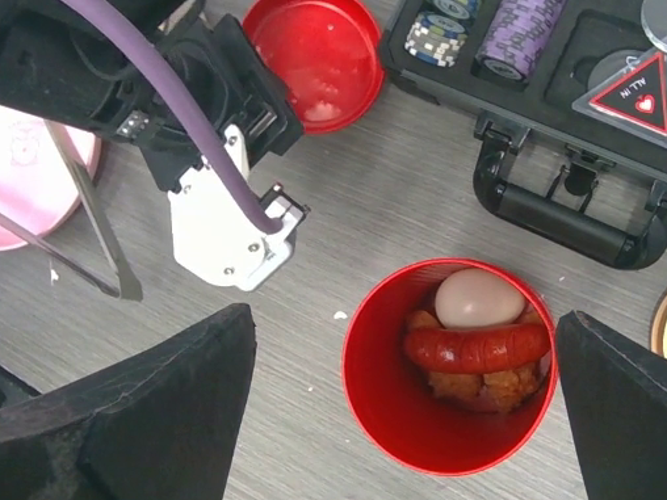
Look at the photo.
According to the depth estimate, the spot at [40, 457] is seventy millimetres from the camera.
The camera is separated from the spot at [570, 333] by one hundred thirty millimetres.
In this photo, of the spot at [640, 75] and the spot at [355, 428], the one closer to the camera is the spot at [640, 75].
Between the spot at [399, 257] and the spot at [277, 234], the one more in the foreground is the spot at [277, 234].
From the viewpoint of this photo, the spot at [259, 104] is three hundred fourteen millimetres away.
